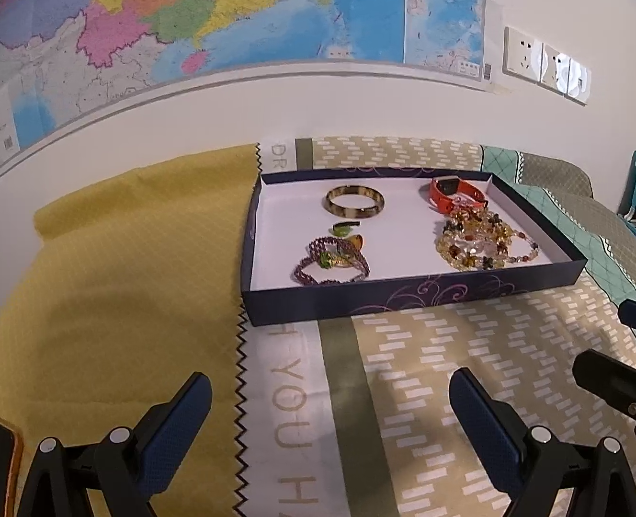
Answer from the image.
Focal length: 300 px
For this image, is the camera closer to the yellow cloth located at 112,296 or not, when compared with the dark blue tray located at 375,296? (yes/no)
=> no
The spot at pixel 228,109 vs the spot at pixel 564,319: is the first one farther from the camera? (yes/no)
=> yes
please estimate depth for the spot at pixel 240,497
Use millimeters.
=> about 99 mm
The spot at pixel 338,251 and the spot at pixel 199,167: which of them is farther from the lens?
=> the spot at pixel 199,167
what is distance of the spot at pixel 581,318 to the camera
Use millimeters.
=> about 172 mm
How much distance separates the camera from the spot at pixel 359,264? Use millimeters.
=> about 228 mm
